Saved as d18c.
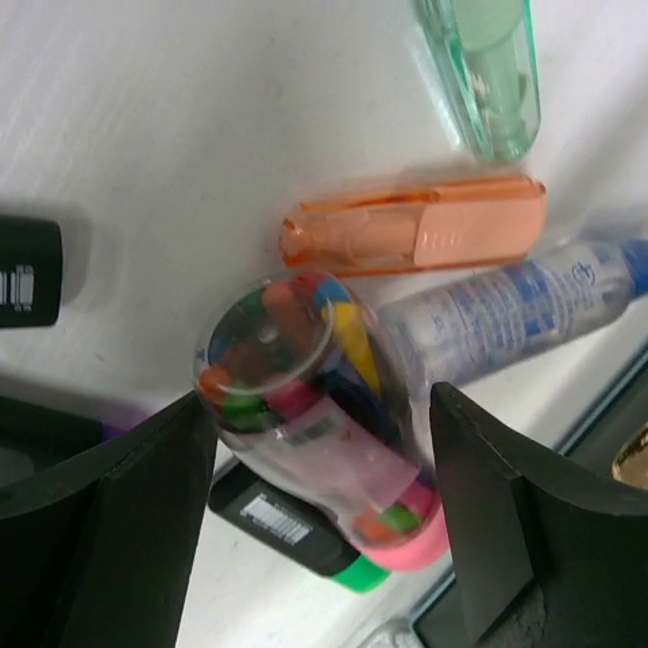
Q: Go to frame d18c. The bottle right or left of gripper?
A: right
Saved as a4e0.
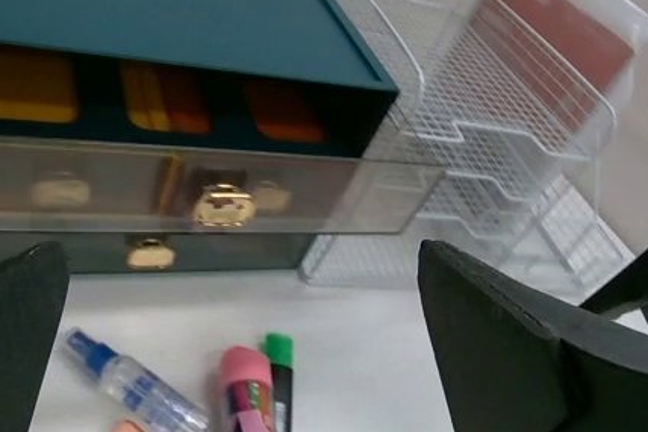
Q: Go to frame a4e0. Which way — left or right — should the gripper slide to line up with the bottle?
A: left
